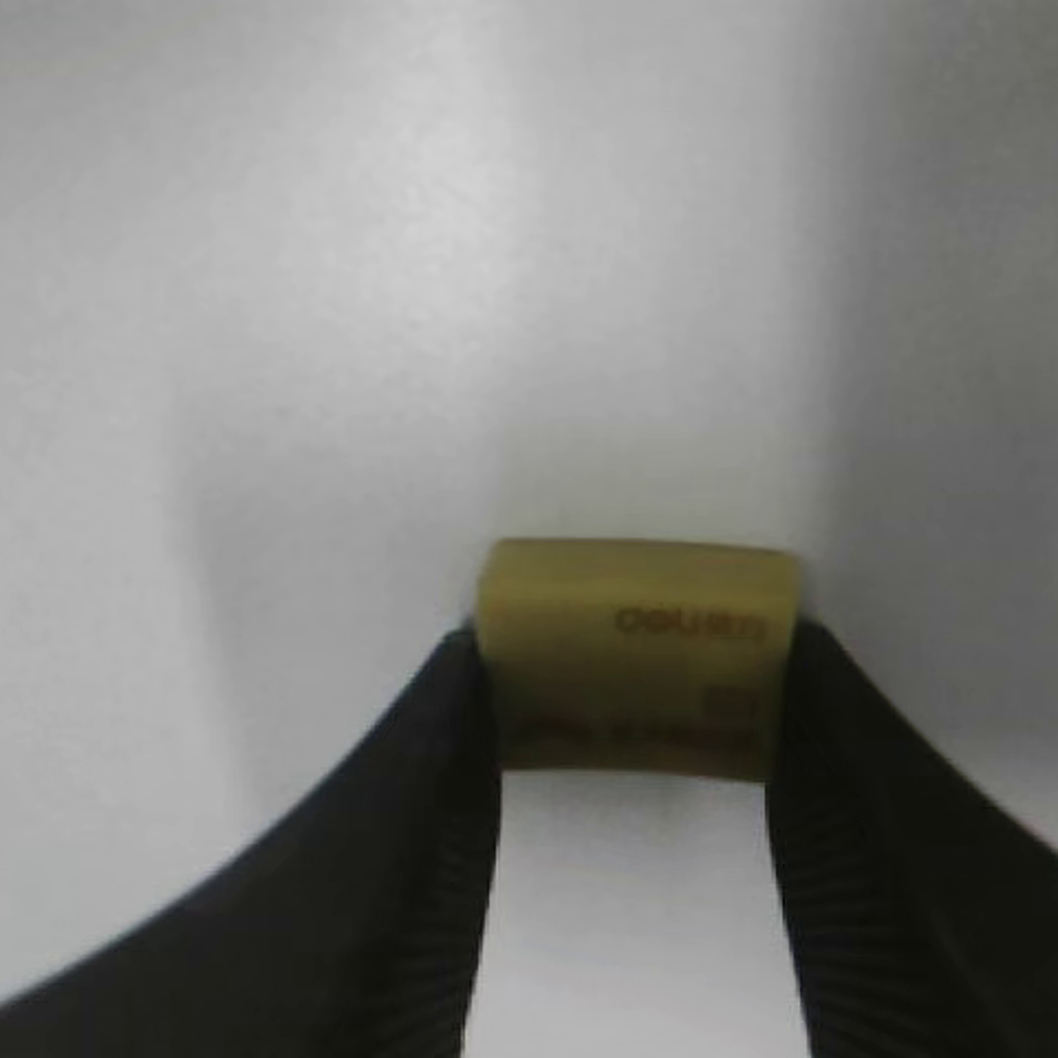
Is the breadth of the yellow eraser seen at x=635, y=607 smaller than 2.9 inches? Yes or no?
yes

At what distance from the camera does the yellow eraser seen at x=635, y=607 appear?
4.1 inches

